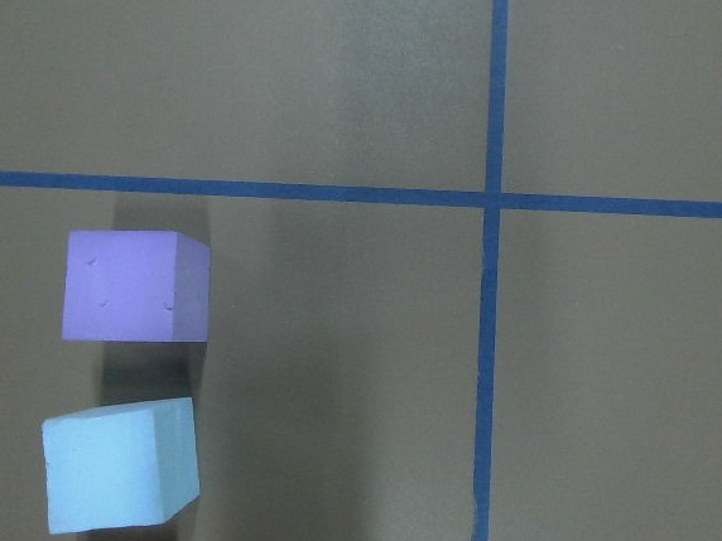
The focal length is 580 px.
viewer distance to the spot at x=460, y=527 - 35.1 centimetres.
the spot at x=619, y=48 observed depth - 37.9 centimetres.
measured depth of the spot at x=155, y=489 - 29.4 centimetres.
